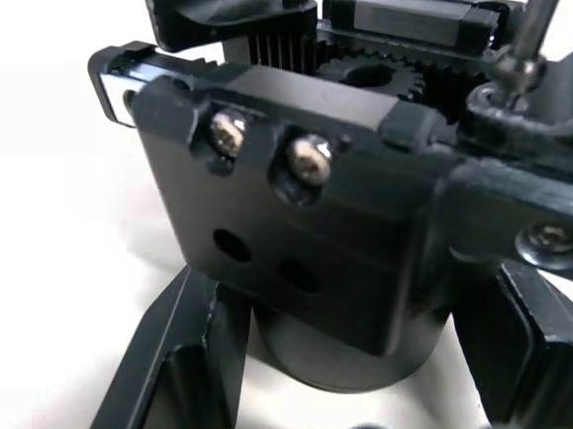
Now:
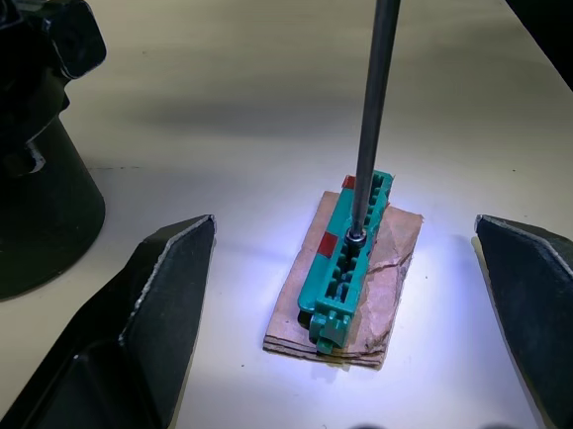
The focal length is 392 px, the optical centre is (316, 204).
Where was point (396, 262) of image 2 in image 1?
out of view
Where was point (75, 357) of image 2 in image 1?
on the gripper
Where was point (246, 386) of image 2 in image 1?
out of view
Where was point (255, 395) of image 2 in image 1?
out of view
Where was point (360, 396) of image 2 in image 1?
out of view
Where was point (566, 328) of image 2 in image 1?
on the gripper
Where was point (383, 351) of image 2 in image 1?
out of view
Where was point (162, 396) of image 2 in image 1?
on the gripper
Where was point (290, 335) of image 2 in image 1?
out of view
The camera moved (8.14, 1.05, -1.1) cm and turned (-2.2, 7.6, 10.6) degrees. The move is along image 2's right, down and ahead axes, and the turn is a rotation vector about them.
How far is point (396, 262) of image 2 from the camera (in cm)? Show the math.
Match in image 1: out of view, so can't triangulate
Depth ≈ 10.3 cm
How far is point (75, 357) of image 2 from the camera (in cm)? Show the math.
Match in image 1: it moves with the camera, so can't triangulate
Depth ≈ 5.5 cm
